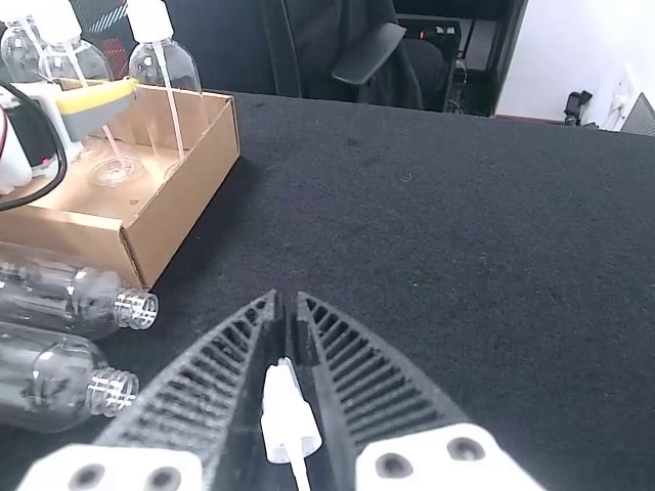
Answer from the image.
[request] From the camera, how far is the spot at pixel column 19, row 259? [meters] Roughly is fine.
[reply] It's roughly 0.23 m from the lens.
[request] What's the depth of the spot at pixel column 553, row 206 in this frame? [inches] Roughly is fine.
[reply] 12 in from the camera.
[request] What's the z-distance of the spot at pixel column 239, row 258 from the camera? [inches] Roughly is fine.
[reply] Depth: 11 in.
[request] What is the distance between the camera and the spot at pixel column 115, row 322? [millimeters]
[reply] Approximately 221 mm.
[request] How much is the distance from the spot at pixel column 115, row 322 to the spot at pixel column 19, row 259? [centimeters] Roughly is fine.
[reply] That's roughly 6 cm.
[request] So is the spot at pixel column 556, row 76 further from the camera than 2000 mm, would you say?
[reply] no
